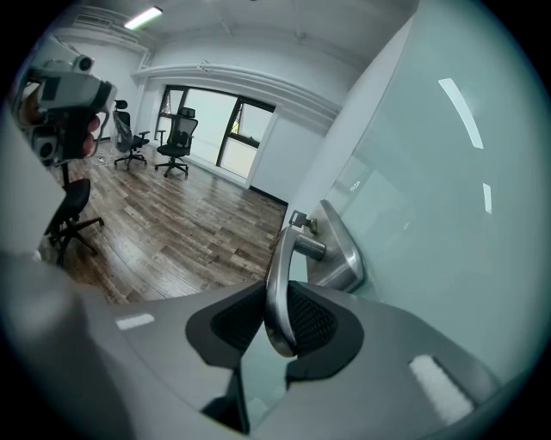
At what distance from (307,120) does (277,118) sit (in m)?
0.507

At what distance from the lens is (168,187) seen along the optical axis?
1.494 m

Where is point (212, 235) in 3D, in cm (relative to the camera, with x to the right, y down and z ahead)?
(-70.1, 19.2, 128.1)

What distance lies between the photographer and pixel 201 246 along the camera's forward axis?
112.1cm

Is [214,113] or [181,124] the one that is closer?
[181,124]

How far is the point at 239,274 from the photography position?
1.078 metres

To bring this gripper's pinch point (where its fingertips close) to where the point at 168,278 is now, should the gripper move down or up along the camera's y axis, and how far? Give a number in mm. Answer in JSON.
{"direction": "down", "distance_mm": 410}

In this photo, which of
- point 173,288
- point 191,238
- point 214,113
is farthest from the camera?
point 214,113

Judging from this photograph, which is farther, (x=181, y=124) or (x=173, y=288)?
(x=181, y=124)

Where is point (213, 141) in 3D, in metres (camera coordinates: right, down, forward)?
(-1.373, -1.598, 2.336)

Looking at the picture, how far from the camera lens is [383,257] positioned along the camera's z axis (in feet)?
0.330

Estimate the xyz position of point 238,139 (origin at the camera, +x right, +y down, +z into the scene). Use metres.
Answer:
(-0.781, -1.539, 2.290)

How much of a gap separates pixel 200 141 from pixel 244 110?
1.167 meters

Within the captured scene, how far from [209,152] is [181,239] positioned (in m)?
2.203

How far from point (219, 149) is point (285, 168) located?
1477mm

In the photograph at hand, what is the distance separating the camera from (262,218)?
75.87 inches

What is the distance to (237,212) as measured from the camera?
178.6 centimetres

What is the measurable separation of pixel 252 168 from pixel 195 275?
200.0 cm

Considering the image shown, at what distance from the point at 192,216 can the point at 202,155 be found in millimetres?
1914

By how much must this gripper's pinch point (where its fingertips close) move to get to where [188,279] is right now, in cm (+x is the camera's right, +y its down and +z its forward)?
(-68.9, 43.3, 71.9)

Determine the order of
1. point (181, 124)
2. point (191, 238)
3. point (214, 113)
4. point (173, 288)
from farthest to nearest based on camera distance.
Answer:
point (214, 113)
point (181, 124)
point (191, 238)
point (173, 288)

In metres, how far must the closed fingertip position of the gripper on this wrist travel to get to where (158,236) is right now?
1.395

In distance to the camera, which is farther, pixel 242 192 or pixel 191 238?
pixel 242 192

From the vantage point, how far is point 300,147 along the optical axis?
80.99 inches

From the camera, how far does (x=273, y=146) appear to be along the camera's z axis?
6.918 ft

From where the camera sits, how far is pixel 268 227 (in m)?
1.829

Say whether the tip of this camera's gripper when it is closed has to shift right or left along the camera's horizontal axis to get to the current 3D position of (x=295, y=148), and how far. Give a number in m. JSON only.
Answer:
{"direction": "right", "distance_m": 0.308}
